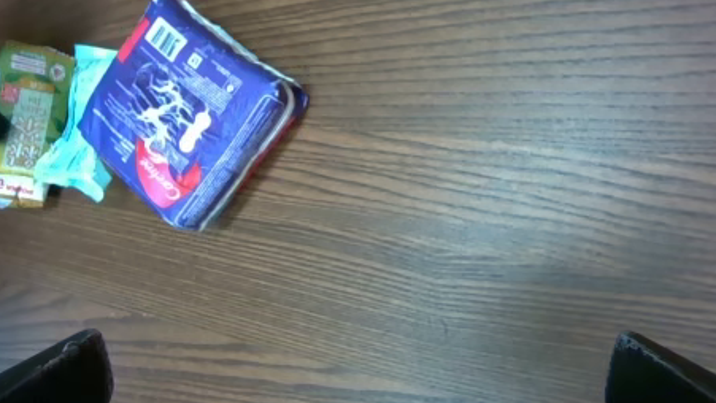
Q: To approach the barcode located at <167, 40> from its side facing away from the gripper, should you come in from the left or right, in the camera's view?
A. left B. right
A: A. left
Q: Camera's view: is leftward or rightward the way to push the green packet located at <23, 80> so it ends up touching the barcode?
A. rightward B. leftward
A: A. rightward
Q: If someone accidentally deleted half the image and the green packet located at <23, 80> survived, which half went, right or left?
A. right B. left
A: A. right
